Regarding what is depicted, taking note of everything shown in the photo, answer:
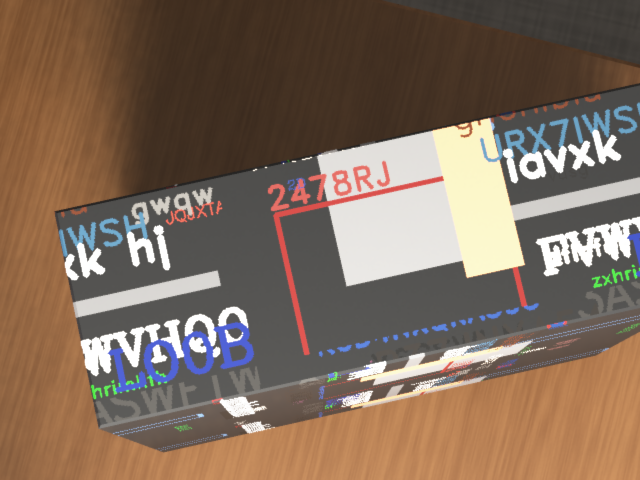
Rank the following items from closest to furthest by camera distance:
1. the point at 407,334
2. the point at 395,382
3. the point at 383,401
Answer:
the point at 407,334 → the point at 395,382 → the point at 383,401

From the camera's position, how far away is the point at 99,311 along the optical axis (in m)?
0.484

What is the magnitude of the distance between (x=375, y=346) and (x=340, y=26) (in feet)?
0.830

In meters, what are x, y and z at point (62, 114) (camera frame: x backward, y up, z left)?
(-0.705, 0.048, 0.099)

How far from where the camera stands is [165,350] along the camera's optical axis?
0.482 metres

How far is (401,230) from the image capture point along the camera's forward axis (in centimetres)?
48.7

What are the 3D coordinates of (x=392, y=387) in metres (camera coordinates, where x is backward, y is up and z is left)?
(-0.597, -0.048, -0.024)

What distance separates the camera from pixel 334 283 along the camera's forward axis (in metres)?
0.485

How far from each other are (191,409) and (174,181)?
226 mm

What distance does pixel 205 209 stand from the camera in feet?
1.601

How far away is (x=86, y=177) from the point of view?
2.301 feet

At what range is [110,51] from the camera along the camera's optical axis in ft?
2.325

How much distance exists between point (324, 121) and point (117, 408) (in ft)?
0.813

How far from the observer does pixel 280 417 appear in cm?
62.6

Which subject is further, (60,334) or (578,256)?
(60,334)

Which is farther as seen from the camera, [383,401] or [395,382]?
[383,401]

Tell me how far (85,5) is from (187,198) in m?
0.243

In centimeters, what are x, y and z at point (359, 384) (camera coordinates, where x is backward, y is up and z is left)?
(-54.2, -4.3, -1.2)

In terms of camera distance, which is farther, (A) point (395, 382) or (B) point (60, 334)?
(B) point (60, 334)

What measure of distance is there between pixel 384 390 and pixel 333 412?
73 millimetres

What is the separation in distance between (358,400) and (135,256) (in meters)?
0.164

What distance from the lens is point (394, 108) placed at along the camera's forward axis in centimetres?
70.6

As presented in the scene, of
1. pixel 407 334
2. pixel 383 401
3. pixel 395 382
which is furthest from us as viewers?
pixel 383 401
